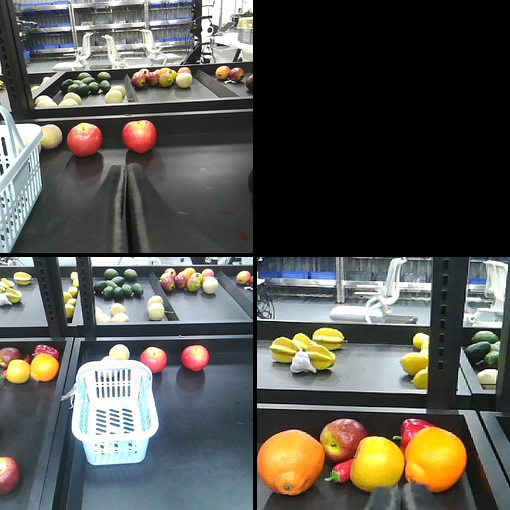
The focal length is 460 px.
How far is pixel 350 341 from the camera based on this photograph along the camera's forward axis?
1593mm

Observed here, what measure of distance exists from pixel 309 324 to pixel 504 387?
0.920m

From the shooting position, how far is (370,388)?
1146mm

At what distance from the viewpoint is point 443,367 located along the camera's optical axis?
2.662 ft

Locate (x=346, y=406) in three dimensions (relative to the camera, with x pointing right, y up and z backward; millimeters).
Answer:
(-67, -42, -831)

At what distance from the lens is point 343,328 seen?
1.563 meters

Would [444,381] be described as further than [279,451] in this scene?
Yes

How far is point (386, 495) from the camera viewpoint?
0.106m

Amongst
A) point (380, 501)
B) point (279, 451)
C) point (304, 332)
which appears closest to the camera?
point (380, 501)

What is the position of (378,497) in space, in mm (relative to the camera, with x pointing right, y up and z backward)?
(-1, -26, -105)

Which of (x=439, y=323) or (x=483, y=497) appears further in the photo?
(x=439, y=323)

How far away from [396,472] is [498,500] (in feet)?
0.540

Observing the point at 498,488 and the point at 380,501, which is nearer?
the point at 380,501

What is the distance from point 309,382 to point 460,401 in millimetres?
435

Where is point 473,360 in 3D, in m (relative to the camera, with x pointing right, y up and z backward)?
(0.262, 0.067, -1.333)

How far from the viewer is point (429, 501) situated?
0.107 metres

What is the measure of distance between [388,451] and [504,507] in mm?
191

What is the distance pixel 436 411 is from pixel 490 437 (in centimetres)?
13.0

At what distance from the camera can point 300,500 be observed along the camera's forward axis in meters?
0.656

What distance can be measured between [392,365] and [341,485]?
2.275 ft

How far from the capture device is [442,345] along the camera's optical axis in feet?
2.620

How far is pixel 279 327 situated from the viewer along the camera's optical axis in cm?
157.9

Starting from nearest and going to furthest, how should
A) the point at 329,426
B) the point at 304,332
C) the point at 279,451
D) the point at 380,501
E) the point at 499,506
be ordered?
1. the point at 380,501
2. the point at 499,506
3. the point at 279,451
4. the point at 329,426
5. the point at 304,332
